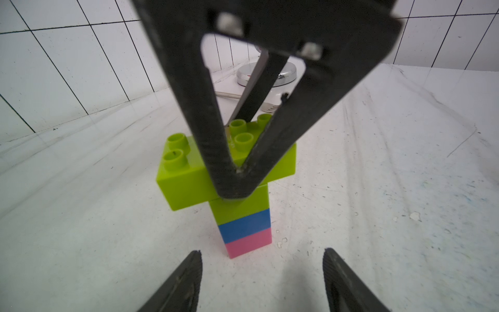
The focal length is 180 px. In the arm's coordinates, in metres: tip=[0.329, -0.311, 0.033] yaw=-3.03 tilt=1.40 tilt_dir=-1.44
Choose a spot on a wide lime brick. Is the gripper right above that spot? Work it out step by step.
Wide lime brick: pixel (186, 178)
Spot straight below the gripper: (258, 255)
Gap right in the image ≈ -0.026 m
Gap up in the image ≈ 0.006 m
Image right, in the arm's axes = (cos(yaw), sin(yaw)) = (cos(-3.03), sin(-3.03)) = (-0.994, -0.111)
Image up, in the arm's axes = (-sin(yaw), cos(yaw)) = (0.111, -0.994)
Move = gap right * image right + gap up * image up = -0.026 * (-0.994, -0.111) + 0.006 * (0.111, -0.994) = (0.027, -0.003) m
Target = tip + move = (0.329, -0.311) + (0.027, -0.003) = (0.356, -0.314) m
Distance to move = sqrt(0.027^2 + (-0.003)^2) = 0.027 m
Lined up (within 0.02 m)? 0.027 >= 0.02, so no
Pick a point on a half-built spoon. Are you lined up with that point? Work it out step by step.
Half-built spoon: pixel (244, 223)
Spot straight below the gripper: (258, 255)
Gap right in the image ≈ -0.008 m
Gap up in the image ≈ 0.013 m
Image right, in the arm's axes = (cos(yaw), sin(yaw)) = (cos(-3.03), sin(-3.03)) = (-0.994, -0.111)
Image up, in the arm's axes = (-sin(yaw), cos(yaw)) = (0.111, -0.994)
Move = gap right * image right + gap up * image up = -0.008 * (-0.994, -0.111) + 0.013 * (0.111, -0.994) = (0.009, -0.012) m
Target = tip + move = (0.329, -0.311) + (0.009, -0.012) = (0.338, -0.323) m
Distance to move = sqrt(0.009^2 + (-0.012)^2) = 0.015 m
Lined up (within 0.02 m)? 0.015 < 0.02, so yes
